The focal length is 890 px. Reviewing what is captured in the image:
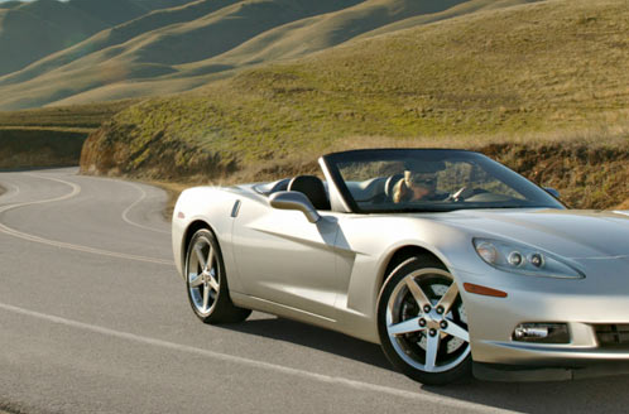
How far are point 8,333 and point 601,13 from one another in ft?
209

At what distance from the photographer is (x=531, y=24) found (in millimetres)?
66688

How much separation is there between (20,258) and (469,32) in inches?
2400

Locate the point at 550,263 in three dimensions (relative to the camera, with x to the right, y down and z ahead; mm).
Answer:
(1265, 302, 4763)

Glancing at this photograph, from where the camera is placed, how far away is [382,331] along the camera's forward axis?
539 centimetres

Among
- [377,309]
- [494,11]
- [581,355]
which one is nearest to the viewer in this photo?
[581,355]

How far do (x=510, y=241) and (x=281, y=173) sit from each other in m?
26.7

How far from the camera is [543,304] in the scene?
4615 millimetres

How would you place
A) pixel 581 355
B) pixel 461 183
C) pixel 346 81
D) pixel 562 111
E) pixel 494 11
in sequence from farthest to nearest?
pixel 494 11 → pixel 346 81 → pixel 562 111 → pixel 461 183 → pixel 581 355

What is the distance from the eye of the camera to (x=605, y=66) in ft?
163

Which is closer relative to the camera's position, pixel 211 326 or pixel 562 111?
pixel 211 326

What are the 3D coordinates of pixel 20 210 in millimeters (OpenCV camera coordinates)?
(-8466, 89, 25796)

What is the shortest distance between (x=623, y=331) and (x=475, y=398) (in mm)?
926

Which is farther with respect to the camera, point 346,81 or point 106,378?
point 346,81

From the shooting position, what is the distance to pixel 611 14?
63481 millimetres

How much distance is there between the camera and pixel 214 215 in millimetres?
7324

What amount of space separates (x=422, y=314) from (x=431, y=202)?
1.17 m

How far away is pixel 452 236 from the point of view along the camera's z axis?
507 cm

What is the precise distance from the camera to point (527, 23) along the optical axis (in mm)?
67560

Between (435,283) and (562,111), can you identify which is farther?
(562,111)

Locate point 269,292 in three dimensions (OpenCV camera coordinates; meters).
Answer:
(-0.33, 0.62, 6.50)

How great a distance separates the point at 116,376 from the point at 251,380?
0.87m

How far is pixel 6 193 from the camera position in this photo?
134ft
